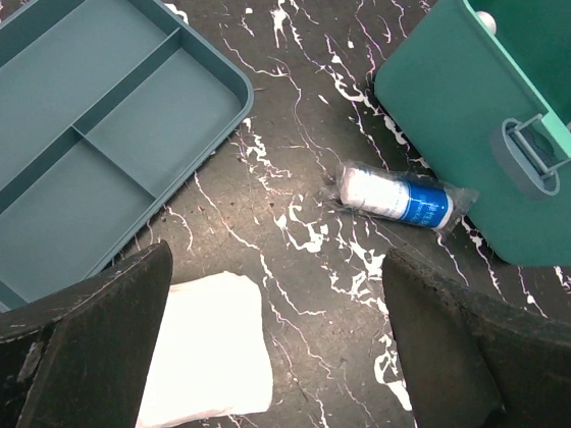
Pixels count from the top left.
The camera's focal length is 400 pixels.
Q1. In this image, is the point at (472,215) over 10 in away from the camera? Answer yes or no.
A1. yes

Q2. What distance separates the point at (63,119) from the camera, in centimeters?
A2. Maybe 27.4 cm.

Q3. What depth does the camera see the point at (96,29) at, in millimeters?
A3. Looks like 288 mm.

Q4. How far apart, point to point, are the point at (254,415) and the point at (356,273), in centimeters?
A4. 12.4 cm or so.

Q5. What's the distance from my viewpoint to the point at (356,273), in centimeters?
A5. Estimated at 30.9 cm.

